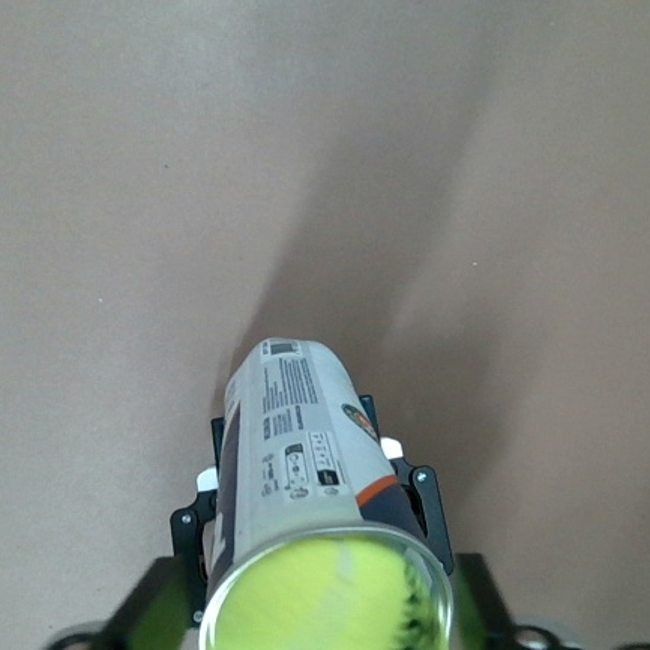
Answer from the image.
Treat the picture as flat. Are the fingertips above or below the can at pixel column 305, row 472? below
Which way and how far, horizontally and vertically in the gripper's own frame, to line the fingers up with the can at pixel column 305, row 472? left 5 mm / up 25 mm
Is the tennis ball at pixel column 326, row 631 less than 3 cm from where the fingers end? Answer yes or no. yes
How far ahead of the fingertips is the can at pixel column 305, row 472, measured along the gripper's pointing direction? 16 mm
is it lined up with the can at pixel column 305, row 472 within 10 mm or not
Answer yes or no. no
